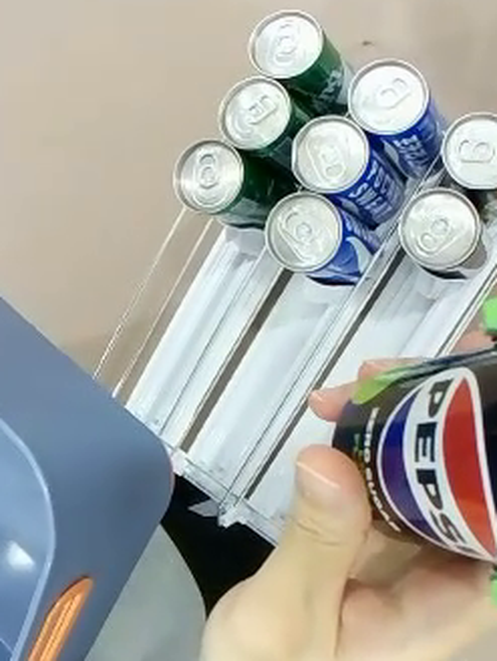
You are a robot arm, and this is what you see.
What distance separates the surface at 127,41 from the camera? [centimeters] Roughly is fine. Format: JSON {"answer_cm": 68}
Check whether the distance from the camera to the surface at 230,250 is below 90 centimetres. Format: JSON {"answer": true}
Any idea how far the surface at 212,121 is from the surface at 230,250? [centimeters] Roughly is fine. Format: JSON {"answer_cm": 12}
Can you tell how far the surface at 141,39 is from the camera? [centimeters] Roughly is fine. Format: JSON {"answer_cm": 67}
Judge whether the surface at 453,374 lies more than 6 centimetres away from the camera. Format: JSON {"answer": true}
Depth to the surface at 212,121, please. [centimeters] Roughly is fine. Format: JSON {"answer_cm": 64}
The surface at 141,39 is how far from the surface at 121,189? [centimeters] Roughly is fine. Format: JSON {"answer_cm": 15}
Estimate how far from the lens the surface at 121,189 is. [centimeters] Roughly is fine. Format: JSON {"answer_cm": 68}
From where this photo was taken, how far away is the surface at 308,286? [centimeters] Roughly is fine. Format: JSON {"answer_cm": 60}
